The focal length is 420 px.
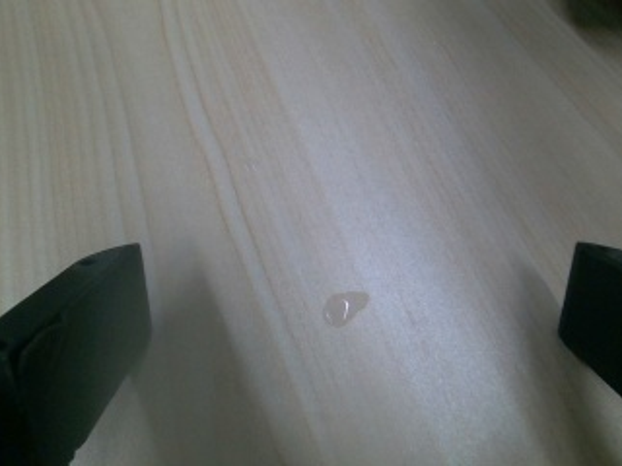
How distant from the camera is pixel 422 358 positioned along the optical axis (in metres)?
0.094

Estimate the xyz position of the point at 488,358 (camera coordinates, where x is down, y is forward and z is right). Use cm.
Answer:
(2.8, 9.3, 4.0)

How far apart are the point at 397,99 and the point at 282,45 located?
44 mm

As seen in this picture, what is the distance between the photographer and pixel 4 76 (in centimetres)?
13.5

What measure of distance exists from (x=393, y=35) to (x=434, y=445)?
12.4 centimetres

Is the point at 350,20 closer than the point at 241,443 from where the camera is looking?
No

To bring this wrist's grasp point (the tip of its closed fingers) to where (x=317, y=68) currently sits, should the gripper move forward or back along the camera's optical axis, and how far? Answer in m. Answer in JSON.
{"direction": "forward", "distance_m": 0.023}

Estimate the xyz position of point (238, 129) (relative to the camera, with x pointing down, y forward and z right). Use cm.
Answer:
(-3.1, 12.4, -2.1)

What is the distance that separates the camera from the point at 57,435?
6.0 centimetres

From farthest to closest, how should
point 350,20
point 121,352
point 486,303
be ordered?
point 350,20, point 486,303, point 121,352

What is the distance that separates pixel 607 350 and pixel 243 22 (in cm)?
14.1

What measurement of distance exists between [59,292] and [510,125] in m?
0.121

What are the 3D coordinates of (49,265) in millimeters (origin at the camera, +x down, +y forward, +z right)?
(8, 105, -65)

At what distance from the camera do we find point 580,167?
0.381 ft

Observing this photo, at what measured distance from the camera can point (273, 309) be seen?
0.326 ft

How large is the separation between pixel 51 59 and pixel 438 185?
0.130 meters

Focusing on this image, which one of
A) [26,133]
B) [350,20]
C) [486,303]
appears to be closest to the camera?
[486,303]

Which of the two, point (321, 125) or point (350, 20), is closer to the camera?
point (321, 125)

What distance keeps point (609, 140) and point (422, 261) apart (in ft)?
0.228

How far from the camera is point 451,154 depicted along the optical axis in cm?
11.9

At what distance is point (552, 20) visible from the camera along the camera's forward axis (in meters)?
0.145

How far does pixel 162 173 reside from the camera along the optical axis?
0.117m

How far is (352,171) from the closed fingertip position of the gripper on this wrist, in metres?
0.024

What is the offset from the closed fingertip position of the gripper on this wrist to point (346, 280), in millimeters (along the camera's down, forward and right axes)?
(5, -10, -2)

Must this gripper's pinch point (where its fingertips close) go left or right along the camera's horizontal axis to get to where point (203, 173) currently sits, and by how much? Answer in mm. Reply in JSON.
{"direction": "left", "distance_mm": 40}

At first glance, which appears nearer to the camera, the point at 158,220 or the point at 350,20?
the point at 158,220

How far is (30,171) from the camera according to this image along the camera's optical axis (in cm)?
11.8
